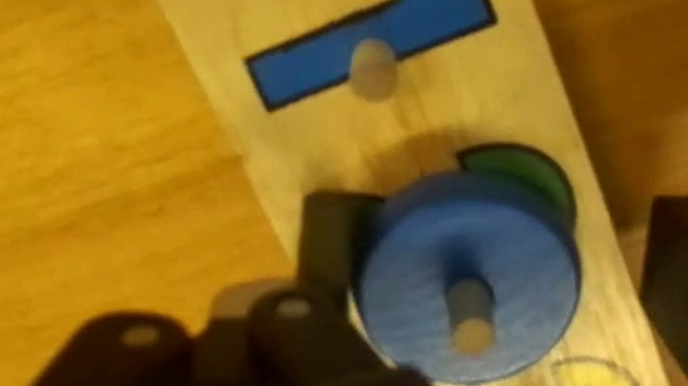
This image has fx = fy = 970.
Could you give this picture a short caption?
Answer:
Blue disc on a pegged wooden board
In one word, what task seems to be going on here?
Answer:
Stacking
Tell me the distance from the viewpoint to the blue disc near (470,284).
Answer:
The image puts the blue disc near (470,284) at a depth of 156 millimetres.
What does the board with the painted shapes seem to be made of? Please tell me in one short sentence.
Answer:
It seems to be made of light-coloured wood.
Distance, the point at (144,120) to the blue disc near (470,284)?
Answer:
The estimated distance from the blue disc near (470,284) to the point at (144,120) is 65 millimetres.
